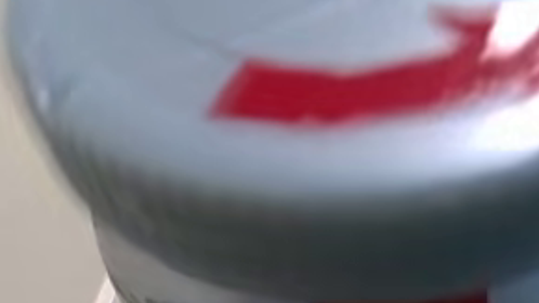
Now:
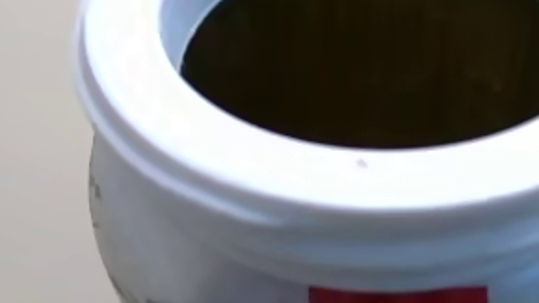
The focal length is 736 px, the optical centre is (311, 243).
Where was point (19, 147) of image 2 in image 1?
out of view
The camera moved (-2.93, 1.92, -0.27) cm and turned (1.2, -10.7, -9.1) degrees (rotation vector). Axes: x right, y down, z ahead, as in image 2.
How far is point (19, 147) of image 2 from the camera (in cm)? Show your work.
Same point in image 1: out of view, so can't triangulate
Depth ≈ 33.9 cm
